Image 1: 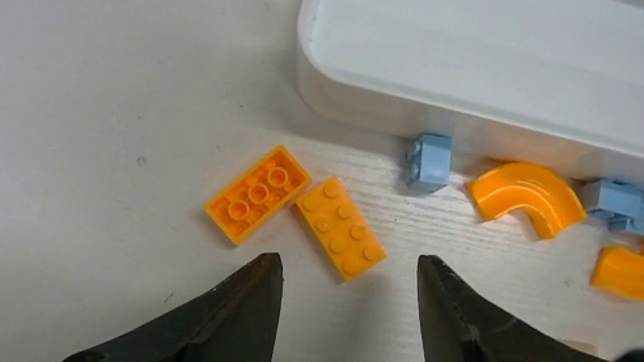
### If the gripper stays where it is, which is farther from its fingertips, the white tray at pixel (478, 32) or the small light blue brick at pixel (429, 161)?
white tray

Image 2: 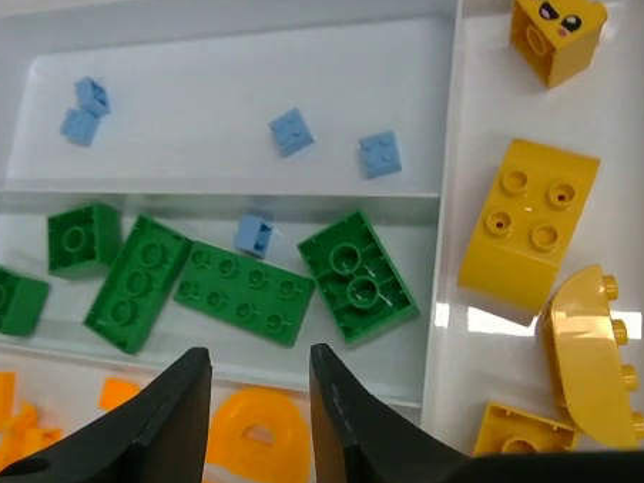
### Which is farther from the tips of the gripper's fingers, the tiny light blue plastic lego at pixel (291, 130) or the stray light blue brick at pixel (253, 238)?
tiny light blue plastic lego

